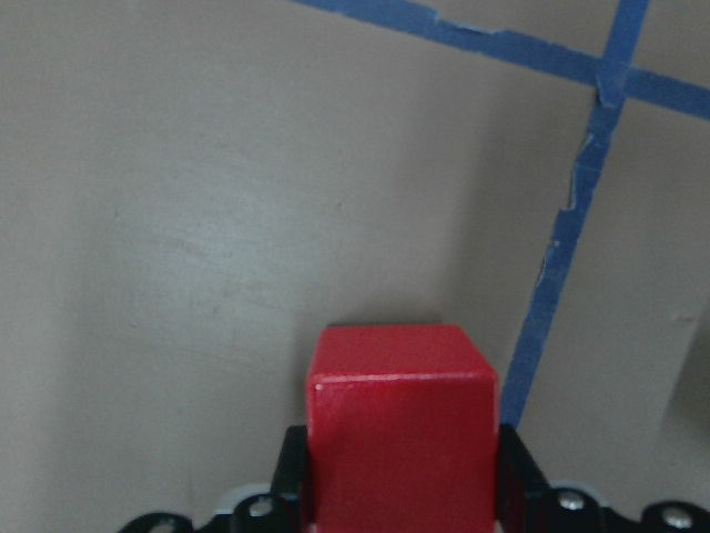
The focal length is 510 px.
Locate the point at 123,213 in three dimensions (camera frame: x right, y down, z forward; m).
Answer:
(-0.080, -0.018, 0.175)

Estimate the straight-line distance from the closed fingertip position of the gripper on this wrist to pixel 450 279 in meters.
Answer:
0.06

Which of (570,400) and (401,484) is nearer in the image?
(401,484)

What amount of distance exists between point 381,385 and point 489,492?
4.0 centimetres

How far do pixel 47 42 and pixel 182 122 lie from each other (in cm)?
5.0

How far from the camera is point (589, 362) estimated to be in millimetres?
185

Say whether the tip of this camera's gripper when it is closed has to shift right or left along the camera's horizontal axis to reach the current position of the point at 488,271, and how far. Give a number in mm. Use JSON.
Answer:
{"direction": "right", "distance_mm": 33}

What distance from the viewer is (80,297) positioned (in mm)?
178

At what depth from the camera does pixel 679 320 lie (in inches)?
7.22

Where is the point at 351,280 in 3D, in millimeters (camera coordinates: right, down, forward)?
(-3, 5, 179)

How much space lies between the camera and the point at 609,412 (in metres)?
0.19

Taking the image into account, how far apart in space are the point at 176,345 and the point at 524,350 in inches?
4.87

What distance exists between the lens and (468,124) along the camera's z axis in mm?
172

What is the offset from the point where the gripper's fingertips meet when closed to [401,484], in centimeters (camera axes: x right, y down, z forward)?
(-0.1, -0.1, -2.7)

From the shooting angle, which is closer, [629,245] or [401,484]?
[401,484]

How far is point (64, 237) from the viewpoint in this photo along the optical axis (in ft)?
0.57

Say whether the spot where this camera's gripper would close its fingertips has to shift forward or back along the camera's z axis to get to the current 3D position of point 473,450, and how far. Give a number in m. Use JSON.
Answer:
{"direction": "back", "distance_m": 0.027}

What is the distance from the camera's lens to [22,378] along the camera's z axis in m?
0.18

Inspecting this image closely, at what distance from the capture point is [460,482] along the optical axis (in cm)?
13.4

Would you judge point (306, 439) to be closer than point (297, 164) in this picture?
Yes

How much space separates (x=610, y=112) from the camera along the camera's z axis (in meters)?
0.17

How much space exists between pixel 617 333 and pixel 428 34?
12.3 centimetres

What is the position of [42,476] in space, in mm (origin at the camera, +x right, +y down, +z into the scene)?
(-117, 78, 188)

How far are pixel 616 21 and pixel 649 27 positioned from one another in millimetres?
11

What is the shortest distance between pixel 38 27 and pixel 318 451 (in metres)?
0.16
